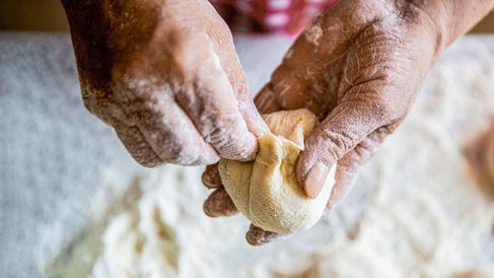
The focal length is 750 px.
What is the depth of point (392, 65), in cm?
42.7
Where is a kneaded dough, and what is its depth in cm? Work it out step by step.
Location: (277, 178)
Opposite edges: (271, 230), (284, 111)
Apparent size = √((284 − 271)² + (230 − 111)²) = 120 px
True size ≈ 6.8 cm
Distance = focal length × true size ÷ apparent size = 750 × 6.8 ÷ 120 = 42.5 cm
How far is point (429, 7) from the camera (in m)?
0.451
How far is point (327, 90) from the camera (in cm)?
46.9
